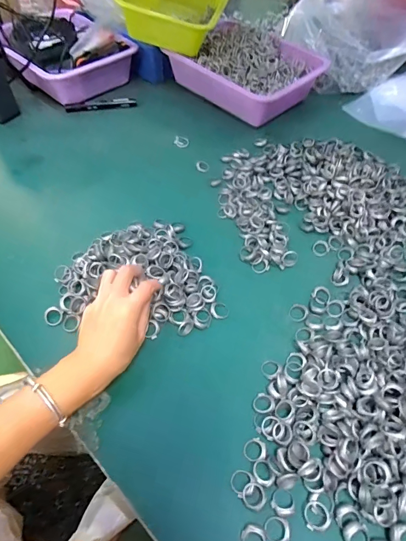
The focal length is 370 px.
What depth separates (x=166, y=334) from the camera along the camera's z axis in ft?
1.486

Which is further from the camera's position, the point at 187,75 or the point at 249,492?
the point at 187,75

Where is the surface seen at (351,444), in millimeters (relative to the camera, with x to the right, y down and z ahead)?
(144, 168, 360)

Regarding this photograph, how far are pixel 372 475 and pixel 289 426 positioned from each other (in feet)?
0.281

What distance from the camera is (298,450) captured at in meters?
0.365

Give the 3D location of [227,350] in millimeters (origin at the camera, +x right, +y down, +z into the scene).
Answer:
(29, 95, 444)

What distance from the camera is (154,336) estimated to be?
17.75 inches

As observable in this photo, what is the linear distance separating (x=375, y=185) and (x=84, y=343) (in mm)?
493

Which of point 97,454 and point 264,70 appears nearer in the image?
point 97,454

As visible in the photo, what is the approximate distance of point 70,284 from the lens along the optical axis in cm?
48.6

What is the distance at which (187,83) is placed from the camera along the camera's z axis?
2.615ft

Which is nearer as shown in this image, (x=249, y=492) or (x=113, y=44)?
(x=249, y=492)

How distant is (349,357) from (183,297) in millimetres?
209

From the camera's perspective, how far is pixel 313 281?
50.1 cm

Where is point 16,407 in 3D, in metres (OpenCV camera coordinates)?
(-0.174, 0.128, 0.348)

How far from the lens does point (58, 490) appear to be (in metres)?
0.932

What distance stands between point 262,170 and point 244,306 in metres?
0.274

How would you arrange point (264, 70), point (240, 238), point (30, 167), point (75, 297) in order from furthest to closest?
1. point (264, 70)
2. point (30, 167)
3. point (240, 238)
4. point (75, 297)

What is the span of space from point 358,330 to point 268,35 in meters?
0.666

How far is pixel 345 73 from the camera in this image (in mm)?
823

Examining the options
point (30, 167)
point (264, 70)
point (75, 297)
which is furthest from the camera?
point (264, 70)

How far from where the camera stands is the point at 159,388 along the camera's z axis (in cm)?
41.9

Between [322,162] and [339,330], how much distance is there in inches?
12.34
